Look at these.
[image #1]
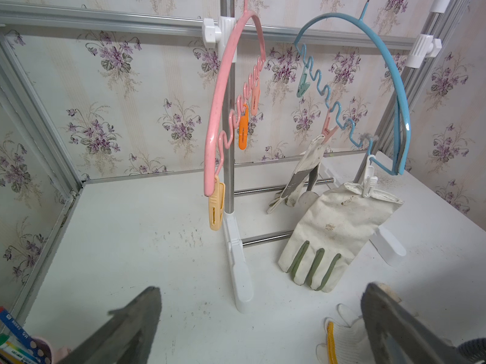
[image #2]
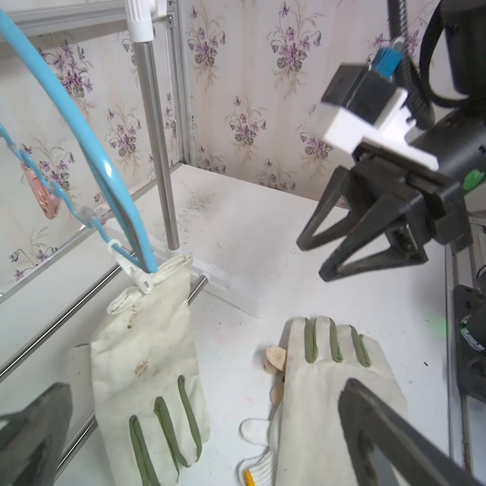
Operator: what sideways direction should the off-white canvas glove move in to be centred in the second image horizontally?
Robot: right
